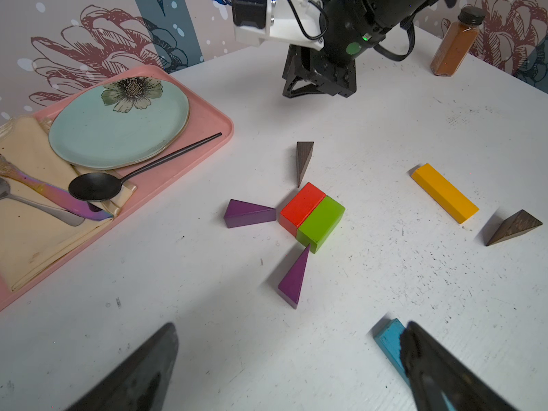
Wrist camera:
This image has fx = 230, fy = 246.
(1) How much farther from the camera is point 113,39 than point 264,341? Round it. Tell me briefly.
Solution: Looks like 18 cm.
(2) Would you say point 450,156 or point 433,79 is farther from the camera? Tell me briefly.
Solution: I think point 433,79.
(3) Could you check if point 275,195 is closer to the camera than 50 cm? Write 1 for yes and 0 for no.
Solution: 1
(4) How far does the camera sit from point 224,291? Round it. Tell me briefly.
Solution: Somewhere near 27 cm.
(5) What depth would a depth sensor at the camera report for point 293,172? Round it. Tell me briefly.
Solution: Roughly 35 cm from the viewpoint.
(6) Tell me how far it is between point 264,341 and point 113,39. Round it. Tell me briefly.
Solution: Just about 52 cm.
